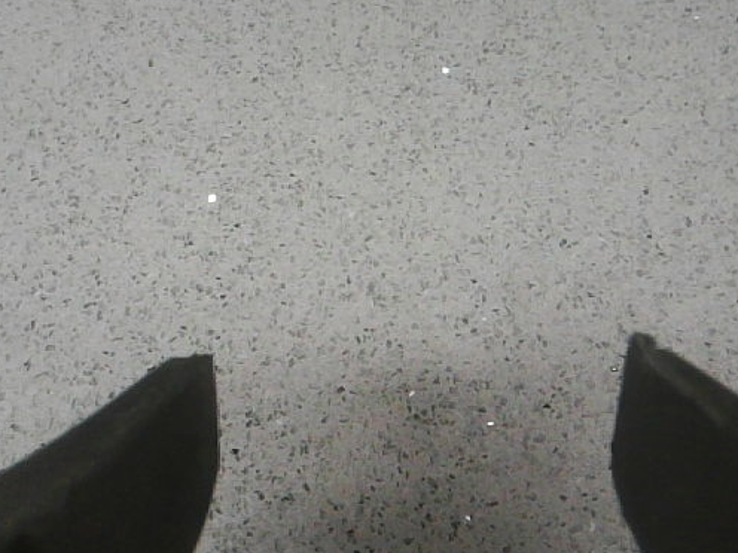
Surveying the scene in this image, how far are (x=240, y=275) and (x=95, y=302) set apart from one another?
0.057 metres

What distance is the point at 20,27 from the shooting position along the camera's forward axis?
0.344 metres

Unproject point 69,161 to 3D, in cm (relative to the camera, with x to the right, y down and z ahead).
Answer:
(-12.7, -4.9, 31.7)

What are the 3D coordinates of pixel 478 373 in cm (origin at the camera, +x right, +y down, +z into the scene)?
(4.0, 3.6, 27.1)

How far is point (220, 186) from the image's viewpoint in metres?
0.306

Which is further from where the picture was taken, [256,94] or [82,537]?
[256,94]

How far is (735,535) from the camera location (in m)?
0.082

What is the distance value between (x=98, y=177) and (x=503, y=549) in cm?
21.6

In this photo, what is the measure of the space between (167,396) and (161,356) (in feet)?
0.609

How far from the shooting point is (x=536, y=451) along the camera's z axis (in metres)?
0.260

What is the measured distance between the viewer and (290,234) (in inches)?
11.66

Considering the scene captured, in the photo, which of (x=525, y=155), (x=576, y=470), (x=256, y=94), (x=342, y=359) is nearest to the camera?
(x=576, y=470)

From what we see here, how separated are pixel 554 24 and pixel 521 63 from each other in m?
0.026

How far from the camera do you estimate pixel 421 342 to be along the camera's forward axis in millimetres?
277

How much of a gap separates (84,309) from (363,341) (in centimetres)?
11.0

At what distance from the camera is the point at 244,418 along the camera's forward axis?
27.4cm

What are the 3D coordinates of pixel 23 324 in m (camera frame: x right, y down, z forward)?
(-0.133, 0.018, 0.295)

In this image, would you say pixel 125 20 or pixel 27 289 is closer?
pixel 27 289

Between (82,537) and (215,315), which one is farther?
(215,315)

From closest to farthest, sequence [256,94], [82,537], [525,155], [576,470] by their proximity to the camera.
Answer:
[82,537] → [576,470] → [525,155] → [256,94]

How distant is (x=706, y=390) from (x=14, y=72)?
0.333m

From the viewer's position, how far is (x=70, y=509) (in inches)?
2.99

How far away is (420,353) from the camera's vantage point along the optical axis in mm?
275
